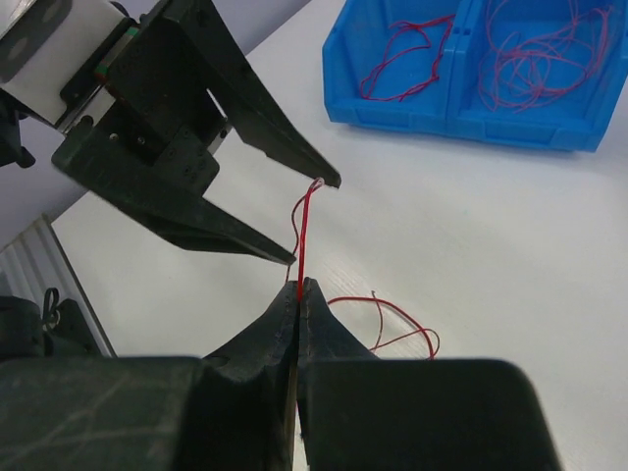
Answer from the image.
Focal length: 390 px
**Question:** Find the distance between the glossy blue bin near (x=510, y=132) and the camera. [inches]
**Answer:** 16.4

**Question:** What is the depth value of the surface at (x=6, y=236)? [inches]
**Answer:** 24.9

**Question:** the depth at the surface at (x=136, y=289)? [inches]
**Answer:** 20.1

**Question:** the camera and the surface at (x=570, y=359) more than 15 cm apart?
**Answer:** yes

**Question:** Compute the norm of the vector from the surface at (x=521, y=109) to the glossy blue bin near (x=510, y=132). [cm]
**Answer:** 7.1

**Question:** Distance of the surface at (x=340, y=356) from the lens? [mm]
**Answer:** 75

